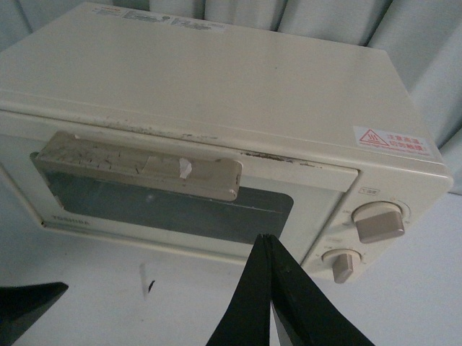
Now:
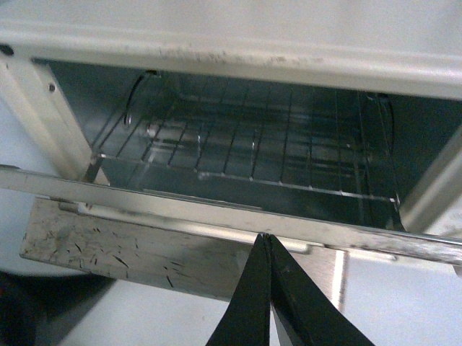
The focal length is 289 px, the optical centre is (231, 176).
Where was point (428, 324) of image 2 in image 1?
hidden
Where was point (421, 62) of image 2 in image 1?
[282, 142]
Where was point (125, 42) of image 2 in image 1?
[78, 113]
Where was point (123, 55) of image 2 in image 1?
[75, 123]
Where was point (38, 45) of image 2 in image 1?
[7, 109]
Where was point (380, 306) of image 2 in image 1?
hidden
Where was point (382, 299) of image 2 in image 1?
hidden
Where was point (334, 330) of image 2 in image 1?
on the gripper
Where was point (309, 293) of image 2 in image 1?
on the gripper
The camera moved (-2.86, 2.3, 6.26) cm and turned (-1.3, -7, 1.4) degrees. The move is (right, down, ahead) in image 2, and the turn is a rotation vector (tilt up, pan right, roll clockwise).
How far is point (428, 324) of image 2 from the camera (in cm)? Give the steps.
In image 1: hidden, so can't triangulate
Estimated depth ≈ 24.6 cm
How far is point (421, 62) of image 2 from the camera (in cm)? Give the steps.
In image 1: (282, 142)
Lens distortion: small
With the camera's turn undone = (282, 142) rotated by (1.3, 7, -1.4) degrees = (319, 132)
Disparity in x = 319 - 421 = -102 px
Pixels from centre = 319 - 231 = 88 px
Depth = (focal length × move right - pixels from centre × move ahead) / disparity = (289 × (-2.86) - 88 × 6.26) / (-102) = (-826.54 - 550.88) / (-102) = -1377.42 / (-102) = 13.5 cm
